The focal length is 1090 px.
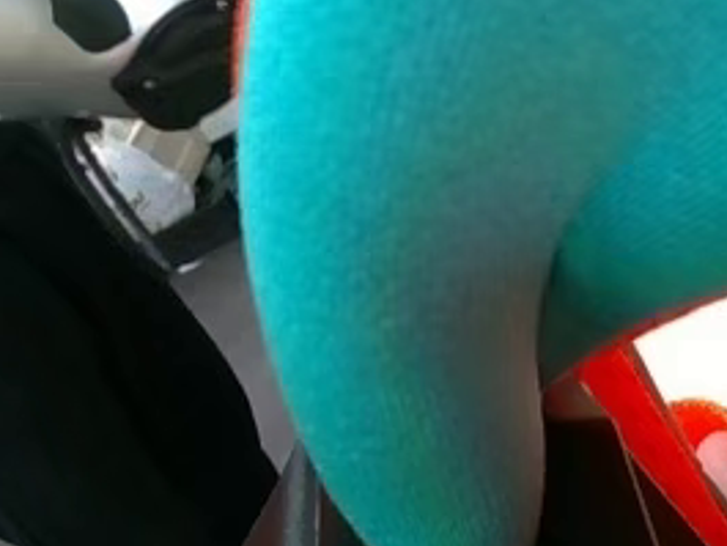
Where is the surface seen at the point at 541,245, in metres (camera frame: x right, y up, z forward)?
(0.010, 0.002, 0.061)

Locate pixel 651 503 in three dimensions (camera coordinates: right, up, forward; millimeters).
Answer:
(19, -15, 72)

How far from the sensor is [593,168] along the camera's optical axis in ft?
0.20

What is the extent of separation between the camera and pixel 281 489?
0.07 meters

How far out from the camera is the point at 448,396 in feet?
0.20

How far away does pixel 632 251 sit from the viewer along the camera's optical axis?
0.06m

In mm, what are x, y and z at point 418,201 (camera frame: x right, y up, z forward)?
(3, 4, 57)

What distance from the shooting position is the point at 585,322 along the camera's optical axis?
0.224 ft

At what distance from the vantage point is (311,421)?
6.2 centimetres

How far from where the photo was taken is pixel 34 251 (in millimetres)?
863

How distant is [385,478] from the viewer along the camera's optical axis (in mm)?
62

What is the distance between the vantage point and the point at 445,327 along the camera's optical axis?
60 millimetres
